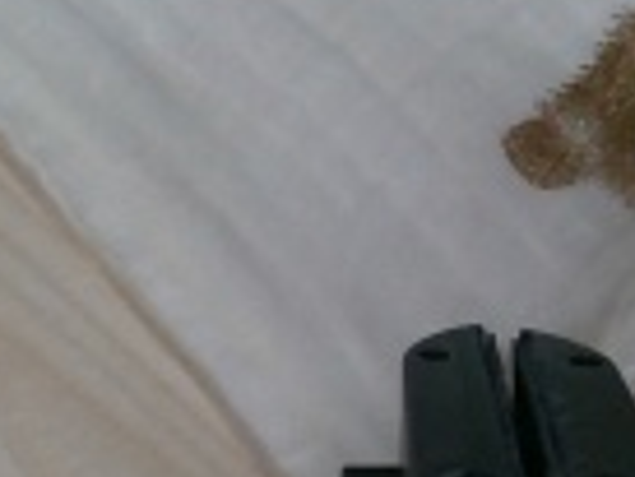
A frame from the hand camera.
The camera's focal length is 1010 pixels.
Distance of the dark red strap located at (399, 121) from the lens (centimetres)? not in this picture
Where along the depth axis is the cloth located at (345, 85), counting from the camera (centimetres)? 13.8
